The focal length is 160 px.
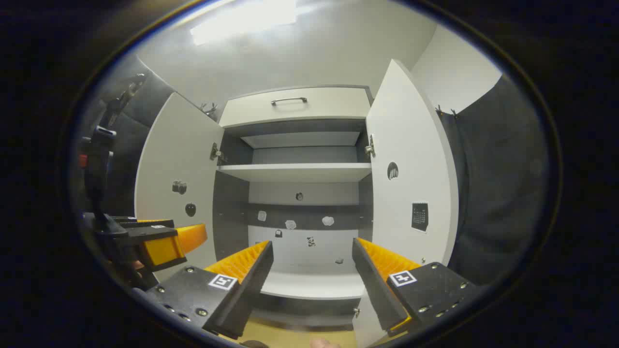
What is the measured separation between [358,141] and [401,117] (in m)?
0.399

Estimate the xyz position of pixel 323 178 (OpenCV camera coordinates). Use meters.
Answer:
(0.047, 0.002, 0.557)

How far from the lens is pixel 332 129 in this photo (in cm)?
49.2

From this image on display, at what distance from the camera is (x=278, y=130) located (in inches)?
19.72

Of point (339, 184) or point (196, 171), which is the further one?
point (339, 184)

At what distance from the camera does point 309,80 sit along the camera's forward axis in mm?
1157

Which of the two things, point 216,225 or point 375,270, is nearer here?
point 375,270

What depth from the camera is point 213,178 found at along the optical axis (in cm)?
42.4

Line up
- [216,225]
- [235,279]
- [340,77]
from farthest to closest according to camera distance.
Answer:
[340,77] > [216,225] > [235,279]

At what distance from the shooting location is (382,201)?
0.315 metres

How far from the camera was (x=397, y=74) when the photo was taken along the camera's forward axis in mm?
173

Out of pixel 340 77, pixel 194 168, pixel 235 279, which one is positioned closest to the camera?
pixel 235 279

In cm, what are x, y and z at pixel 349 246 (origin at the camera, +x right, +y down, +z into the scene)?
(16.9, 33.9, 59.4)

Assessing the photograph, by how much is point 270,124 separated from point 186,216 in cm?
39.6

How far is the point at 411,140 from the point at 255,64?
5.252 feet

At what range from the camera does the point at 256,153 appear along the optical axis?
729 millimetres

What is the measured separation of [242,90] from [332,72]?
900 millimetres

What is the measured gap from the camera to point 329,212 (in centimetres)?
63.9

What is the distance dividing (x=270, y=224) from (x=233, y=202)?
20.6 centimetres

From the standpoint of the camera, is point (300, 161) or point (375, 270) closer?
point (375, 270)

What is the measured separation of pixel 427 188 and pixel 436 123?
3.62 inches

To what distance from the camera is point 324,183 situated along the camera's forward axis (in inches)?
26.43

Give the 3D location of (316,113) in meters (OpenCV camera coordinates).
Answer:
(0.020, -0.215, 0.421)
